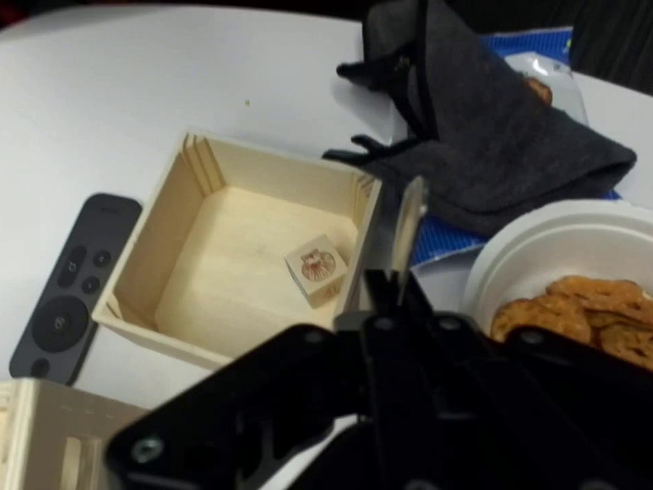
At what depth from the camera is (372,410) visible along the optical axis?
0.089 metres

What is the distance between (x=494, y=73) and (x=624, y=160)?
0.089 m

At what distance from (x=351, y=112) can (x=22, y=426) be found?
11.77 inches

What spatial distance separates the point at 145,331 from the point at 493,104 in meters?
0.238

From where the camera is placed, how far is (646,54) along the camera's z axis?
51.13 inches

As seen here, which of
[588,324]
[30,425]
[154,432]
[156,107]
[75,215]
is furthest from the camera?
[156,107]

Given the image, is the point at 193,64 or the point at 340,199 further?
the point at 193,64

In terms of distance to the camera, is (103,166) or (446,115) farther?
(103,166)

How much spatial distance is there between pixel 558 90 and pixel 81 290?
0.357m

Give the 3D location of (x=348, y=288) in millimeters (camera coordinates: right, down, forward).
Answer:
(11, 23, 269)

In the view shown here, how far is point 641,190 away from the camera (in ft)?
1.139

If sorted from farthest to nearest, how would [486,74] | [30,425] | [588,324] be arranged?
[486,74]
[588,324]
[30,425]

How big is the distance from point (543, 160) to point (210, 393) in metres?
0.242

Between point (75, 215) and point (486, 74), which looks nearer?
point (486, 74)

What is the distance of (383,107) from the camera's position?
384 mm

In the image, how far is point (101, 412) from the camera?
0.217 meters

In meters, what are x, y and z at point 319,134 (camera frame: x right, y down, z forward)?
(-0.006, -0.084, 0.378)

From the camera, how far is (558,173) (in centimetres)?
27.9

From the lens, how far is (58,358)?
313 mm

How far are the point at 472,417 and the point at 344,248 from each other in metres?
0.240

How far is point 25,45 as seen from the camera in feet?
1.426

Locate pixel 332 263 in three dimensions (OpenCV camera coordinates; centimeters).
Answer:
(0.3, 1.1, 30.1)

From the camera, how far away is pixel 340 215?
1.136 feet
